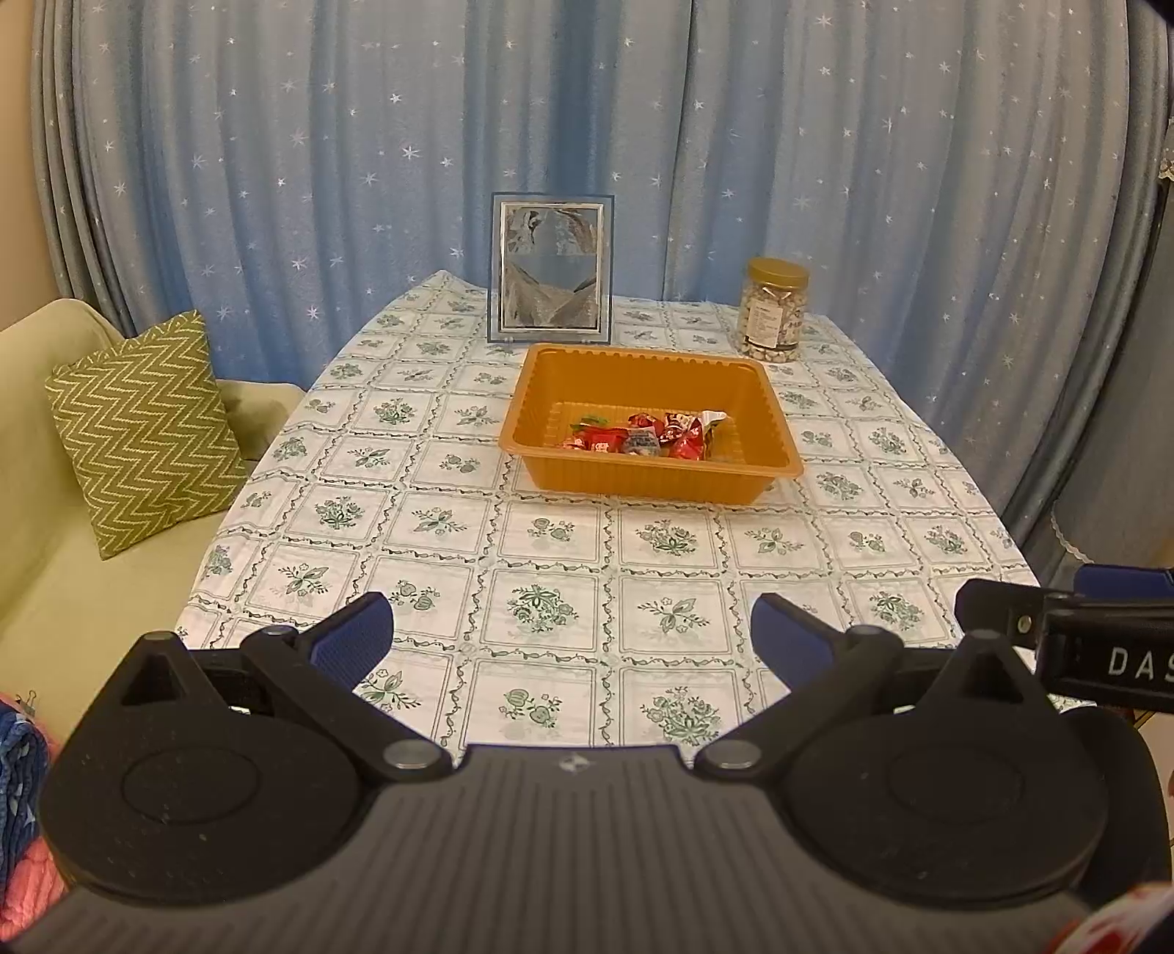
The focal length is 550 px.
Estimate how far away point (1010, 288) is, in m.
0.960
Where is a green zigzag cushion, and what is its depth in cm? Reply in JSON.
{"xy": [147, 430], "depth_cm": 81.0}
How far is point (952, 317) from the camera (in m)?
0.928
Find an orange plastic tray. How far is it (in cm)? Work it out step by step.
Position in the image: (572, 470)
Endpoints: (506, 413), (790, 434)
Apparent span = sqrt((790 - 506)^2 + (434 - 413)^2) = 285 px
Actual span: about 27.6 cm
Distance = focal length * actual span / apparent span = 550 * 27.6 / 285 = 53.3 cm
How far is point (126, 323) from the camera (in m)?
1.012
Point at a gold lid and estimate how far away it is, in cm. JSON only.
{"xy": [778, 273], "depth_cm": 72.0}
